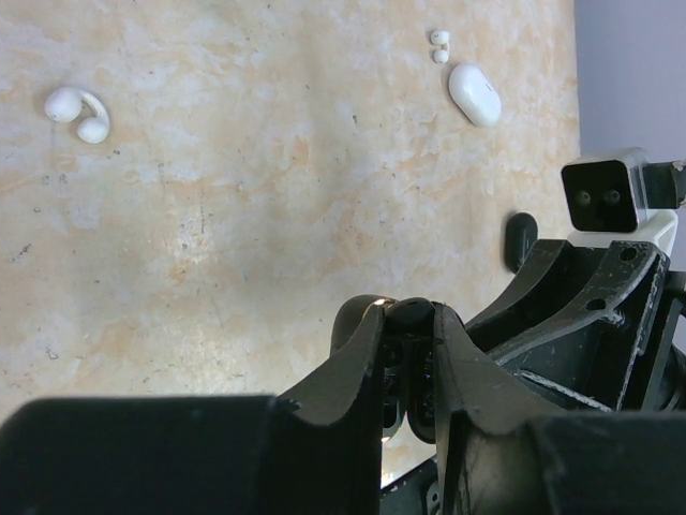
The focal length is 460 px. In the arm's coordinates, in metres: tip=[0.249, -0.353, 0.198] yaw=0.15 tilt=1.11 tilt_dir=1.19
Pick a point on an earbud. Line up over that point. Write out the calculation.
Earbud: at (64, 101)
Spot straight below the gripper: (411, 317)
Gap right in the picture ≈ -0.068 m
Gap up in the picture ≈ 0.094 m
Picture right, in the arm's axes = (cos(yaw), sin(yaw)) = (cos(0.15), sin(0.15)) = (0.989, 0.149)
Picture up, in the arm's axes = (-sin(yaw), cos(yaw)) = (-0.149, 0.989)
Move = gap right × picture right + gap up × picture up = -0.068 × (0.989, 0.149) + 0.094 × (-0.149, 0.989) = (-0.081, 0.083) m
New position = tip + move = (0.249, -0.353) + (-0.081, 0.083) = (0.168, -0.270) m
Distance to move = √((-0.081)² + 0.083²) = 0.116 m
Lined up already (within 0.02 m)? 0.116 ≥ 0.02, so no
